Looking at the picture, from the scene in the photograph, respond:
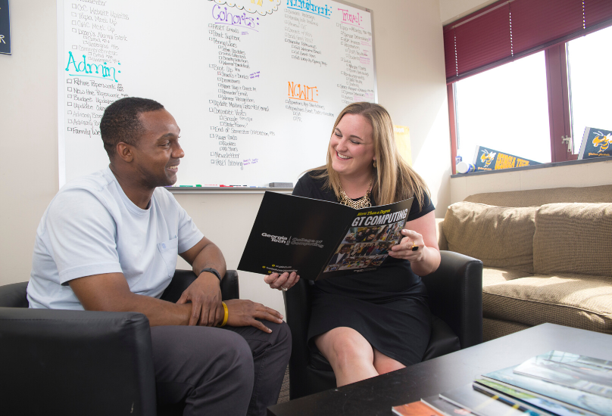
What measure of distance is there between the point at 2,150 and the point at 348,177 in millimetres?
1512

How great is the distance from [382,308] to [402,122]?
7.14 ft

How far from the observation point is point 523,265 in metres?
2.19

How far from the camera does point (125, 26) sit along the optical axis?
6.31 feet

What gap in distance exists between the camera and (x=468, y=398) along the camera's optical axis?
0.65 meters

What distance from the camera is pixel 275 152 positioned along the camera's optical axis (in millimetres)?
2381

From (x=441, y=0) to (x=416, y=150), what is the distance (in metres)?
1.41

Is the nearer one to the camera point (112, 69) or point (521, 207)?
point (112, 69)

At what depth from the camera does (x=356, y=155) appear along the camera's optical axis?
4.68 ft

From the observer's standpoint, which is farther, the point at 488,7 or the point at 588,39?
the point at 488,7

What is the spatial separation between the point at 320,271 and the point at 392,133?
66 centimetres

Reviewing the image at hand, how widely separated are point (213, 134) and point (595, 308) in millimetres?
1929

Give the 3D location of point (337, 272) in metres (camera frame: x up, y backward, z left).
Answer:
(-0.20, -1.20, -0.10)

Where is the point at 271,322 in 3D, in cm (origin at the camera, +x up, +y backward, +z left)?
(-35, -116, 10)

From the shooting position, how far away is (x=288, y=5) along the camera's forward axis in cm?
249

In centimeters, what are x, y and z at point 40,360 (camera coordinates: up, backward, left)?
(-30, -74, 52)

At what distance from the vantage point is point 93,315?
734 millimetres

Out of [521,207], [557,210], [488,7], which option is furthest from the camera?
[488,7]

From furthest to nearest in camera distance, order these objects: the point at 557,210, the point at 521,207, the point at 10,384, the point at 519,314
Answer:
the point at 521,207 → the point at 557,210 → the point at 519,314 → the point at 10,384

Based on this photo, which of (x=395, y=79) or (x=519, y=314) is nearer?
(x=519, y=314)

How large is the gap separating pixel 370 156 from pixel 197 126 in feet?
3.56

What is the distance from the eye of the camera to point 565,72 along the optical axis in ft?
8.71

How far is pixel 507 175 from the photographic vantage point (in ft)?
9.27
